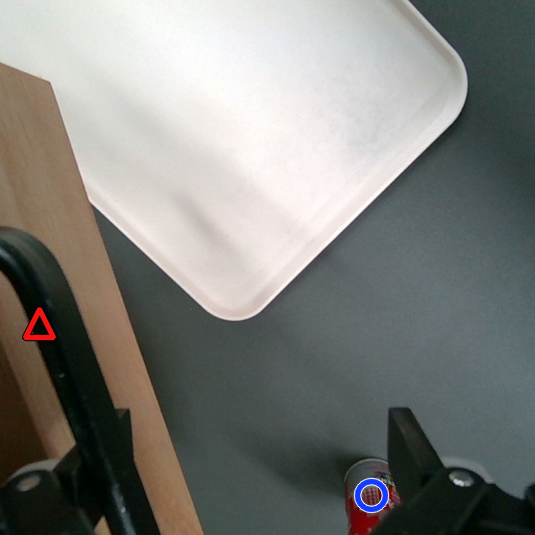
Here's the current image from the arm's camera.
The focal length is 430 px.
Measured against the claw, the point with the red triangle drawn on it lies left.
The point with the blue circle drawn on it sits 24.6 centimeters from the gripper's fingertips.
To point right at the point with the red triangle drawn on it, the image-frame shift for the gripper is up.
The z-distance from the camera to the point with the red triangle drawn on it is 9.7 centimeters.
